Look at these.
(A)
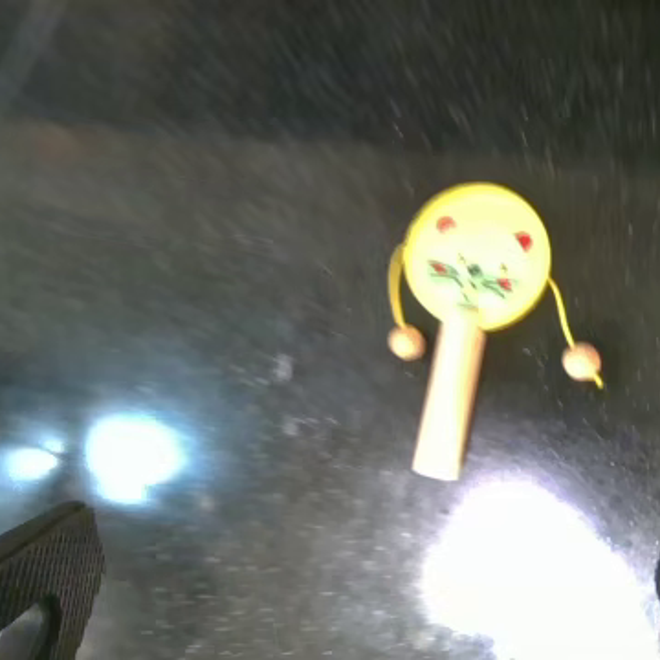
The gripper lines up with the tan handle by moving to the right.
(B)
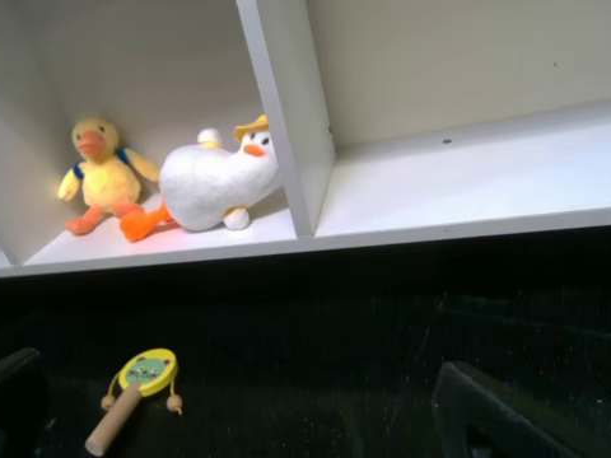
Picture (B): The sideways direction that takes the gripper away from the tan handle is right.
